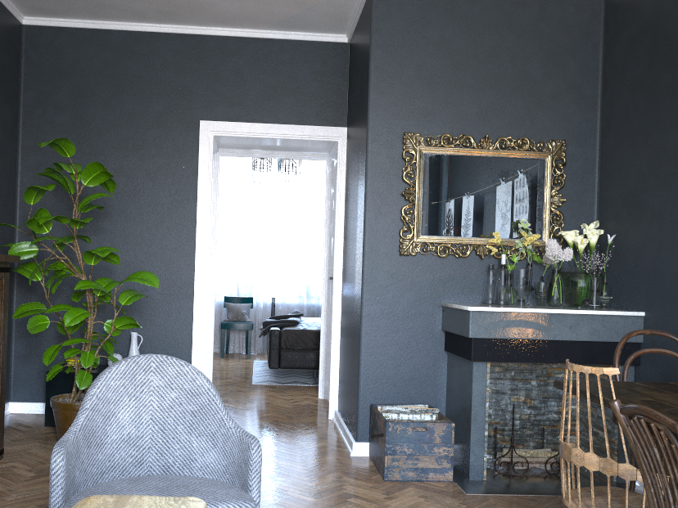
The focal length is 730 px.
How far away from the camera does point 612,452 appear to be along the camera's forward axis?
416 cm

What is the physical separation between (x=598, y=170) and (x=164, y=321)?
3275mm

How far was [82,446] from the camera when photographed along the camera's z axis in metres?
2.26

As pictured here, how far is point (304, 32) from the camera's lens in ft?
18.6

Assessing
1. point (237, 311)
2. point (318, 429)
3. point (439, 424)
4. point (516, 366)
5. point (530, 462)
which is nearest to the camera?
point (439, 424)

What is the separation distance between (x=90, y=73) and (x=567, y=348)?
3.97m

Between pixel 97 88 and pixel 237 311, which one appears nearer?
pixel 97 88

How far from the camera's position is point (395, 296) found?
15.0 ft

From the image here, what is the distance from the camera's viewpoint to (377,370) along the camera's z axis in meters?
4.54

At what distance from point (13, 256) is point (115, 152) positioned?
1696 mm

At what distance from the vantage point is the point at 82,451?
2.26 metres

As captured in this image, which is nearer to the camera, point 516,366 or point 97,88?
point 516,366

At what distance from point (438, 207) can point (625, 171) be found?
1108 mm

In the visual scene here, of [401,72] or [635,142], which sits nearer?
[635,142]

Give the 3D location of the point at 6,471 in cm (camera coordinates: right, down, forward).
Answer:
(-179, 117, 380)

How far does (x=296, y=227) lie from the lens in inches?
401

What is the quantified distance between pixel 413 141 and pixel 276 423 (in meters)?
2.32

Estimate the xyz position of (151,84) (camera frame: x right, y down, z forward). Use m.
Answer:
(-1.44, -1.30, 5.57)

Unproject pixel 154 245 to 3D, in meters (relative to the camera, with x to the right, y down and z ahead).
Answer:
(-1.42, -0.06, 5.53)

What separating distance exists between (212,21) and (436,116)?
6.52ft

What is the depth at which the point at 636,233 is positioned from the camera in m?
4.23

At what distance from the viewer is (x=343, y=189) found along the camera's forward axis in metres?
5.67

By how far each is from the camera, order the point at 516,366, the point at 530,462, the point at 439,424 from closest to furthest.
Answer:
the point at 439,424
the point at 530,462
the point at 516,366
